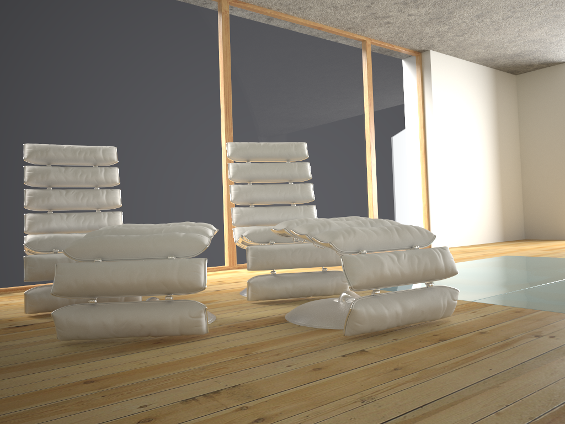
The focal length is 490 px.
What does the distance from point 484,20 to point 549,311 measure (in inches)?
157

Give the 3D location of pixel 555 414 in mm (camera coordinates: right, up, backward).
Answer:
(589, -468, -1056)

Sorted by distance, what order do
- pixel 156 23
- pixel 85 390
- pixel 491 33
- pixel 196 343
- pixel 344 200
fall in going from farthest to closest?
pixel 491 33 > pixel 344 200 > pixel 156 23 > pixel 196 343 > pixel 85 390

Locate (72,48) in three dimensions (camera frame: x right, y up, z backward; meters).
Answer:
(-1.55, 1.09, -3.60)

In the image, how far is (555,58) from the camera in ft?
21.6

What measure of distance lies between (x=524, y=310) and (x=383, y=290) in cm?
84

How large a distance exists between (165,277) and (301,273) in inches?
38.7

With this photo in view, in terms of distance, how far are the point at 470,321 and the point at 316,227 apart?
73 centimetres

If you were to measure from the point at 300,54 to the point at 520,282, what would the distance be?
305 cm

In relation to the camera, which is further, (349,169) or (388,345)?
(349,169)

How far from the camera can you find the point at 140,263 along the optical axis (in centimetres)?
182

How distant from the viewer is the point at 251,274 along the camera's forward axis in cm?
387

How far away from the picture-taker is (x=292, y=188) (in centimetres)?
324

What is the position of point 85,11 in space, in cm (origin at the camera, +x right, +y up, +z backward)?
(-148, 139, -368)

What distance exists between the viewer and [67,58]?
3579mm

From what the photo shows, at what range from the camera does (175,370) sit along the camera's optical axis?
146cm

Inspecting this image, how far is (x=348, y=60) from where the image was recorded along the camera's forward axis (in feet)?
17.6

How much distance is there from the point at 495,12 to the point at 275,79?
2.36m

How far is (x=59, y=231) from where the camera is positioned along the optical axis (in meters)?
2.98

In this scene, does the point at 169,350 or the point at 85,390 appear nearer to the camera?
the point at 85,390

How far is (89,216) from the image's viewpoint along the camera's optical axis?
3.05 metres

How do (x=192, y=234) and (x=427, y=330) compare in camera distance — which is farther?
(x=192, y=234)

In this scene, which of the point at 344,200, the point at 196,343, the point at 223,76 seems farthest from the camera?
the point at 344,200
